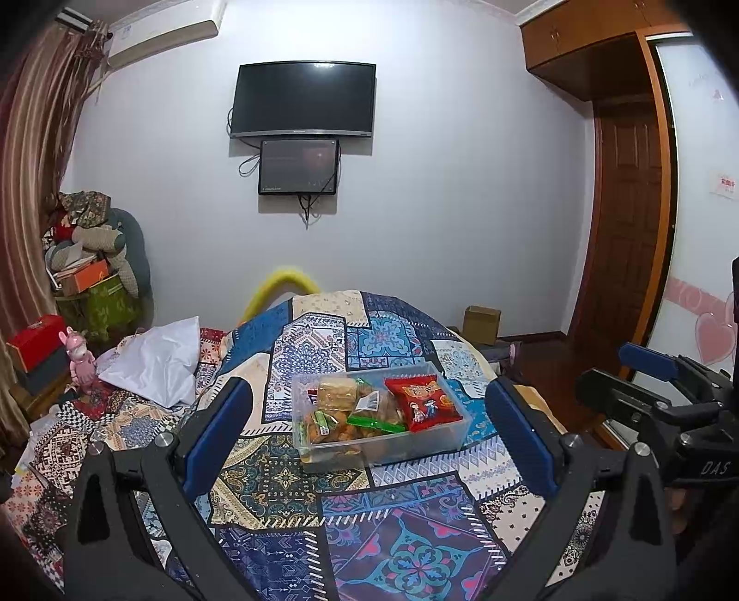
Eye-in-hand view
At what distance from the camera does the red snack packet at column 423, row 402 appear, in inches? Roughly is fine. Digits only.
15
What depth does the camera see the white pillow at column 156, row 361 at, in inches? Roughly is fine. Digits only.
29
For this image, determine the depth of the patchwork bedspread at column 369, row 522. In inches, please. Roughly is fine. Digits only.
11
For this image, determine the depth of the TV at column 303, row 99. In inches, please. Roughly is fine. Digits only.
44
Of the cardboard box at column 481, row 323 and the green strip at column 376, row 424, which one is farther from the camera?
cardboard box
